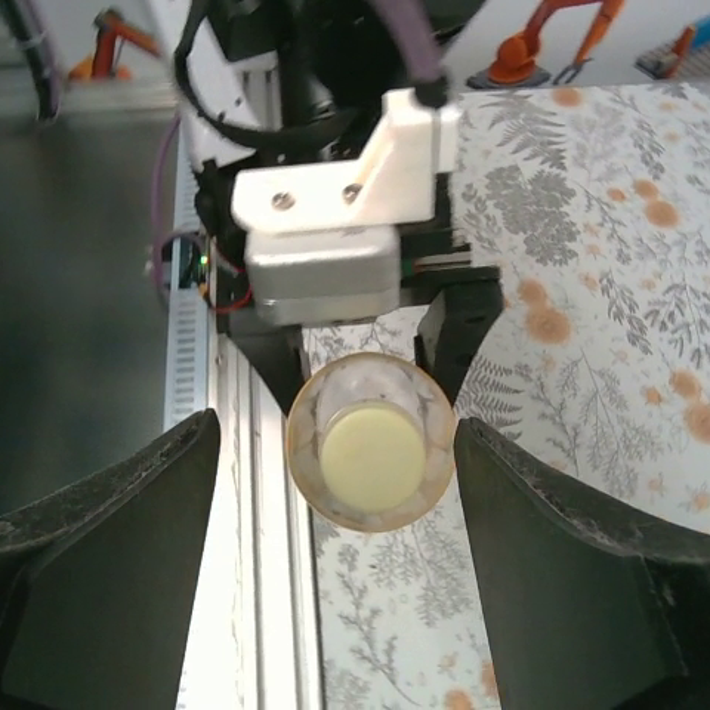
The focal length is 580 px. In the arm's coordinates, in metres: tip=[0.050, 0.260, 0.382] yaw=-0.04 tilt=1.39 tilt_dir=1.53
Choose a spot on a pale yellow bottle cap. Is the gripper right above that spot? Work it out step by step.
Pale yellow bottle cap: pixel (372, 456)
Where the gripper would land: (336, 444)
Gap right in the picture: about 0.009 m
Gap up in the picture: about -0.003 m
Picture right, in the arm's axes = (cos(yaw), sin(yaw)) = (cos(-0.04), sin(-0.04)) = (0.999, -0.040)
Picture up, in the arm's axes = (-sin(yaw), cos(yaw)) = (0.040, 0.999)
Move = gap right * picture right + gap up * picture up = 0.009 * (0.999, -0.040) + (-0.003) * (0.040, 0.999) = (0.009, -0.003) m
Goal = tip + move = (0.050, 0.260) + (0.009, -0.003) = (0.059, 0.257) m
Length of the move = sqrt(0.009^2 + (-0.003)^2) = 0.009 m
Lined up (within 0.02 m)? 0.009 < 0.02, so yes
